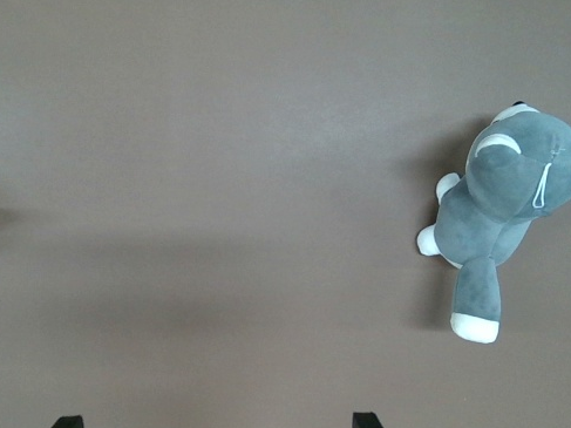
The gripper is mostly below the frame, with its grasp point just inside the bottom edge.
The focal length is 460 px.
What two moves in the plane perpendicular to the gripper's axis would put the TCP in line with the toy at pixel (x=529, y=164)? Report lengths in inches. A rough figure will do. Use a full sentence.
To center the toy at pixel (x=529, y=164) on the tool axis, the gripper moves 11 in to the right and 5 in up.

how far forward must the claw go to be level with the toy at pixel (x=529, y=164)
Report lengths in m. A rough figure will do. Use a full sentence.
Measured along the approach axis, the fingertips are short of the toy at pixel (x=529, y=164) by 0.29 m.

